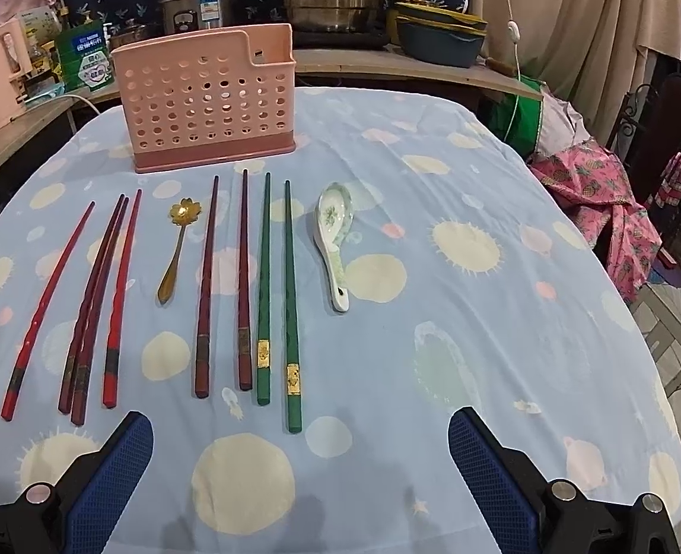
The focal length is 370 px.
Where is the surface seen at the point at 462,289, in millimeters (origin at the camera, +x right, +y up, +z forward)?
(91, -8, 262)

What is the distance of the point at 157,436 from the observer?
16.7 cm

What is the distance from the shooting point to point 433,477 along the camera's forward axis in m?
0.165

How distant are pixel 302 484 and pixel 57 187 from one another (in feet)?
1.423

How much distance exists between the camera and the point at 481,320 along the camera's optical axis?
0.243 metres

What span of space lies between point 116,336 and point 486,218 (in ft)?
1.075

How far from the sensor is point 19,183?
54.1 cm

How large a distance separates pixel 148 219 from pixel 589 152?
105.4 centimetres

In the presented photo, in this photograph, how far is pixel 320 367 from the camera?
0.209 metres

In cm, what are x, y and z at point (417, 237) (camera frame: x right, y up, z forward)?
(6.4, 3.3, 29.9)

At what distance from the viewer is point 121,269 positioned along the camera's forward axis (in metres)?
0.250

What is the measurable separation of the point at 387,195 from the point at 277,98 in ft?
0.513

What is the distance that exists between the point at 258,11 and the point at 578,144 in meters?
1.103

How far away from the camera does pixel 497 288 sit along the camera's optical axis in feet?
0.878

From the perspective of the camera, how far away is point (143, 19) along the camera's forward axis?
94.7cm

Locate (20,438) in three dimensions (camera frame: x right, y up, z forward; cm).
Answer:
(-19.7, -9.6, 14.6)

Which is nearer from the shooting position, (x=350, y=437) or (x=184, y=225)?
(x=350, y=437)

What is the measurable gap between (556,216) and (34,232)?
1.851 feet

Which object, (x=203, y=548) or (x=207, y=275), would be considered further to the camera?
(x=207, y=275)

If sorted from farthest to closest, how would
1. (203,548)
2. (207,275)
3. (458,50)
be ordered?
(458,50)
(207,275)
(203,548)

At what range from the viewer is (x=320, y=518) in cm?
14.7

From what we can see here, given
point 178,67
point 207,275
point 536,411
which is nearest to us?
point 536,411
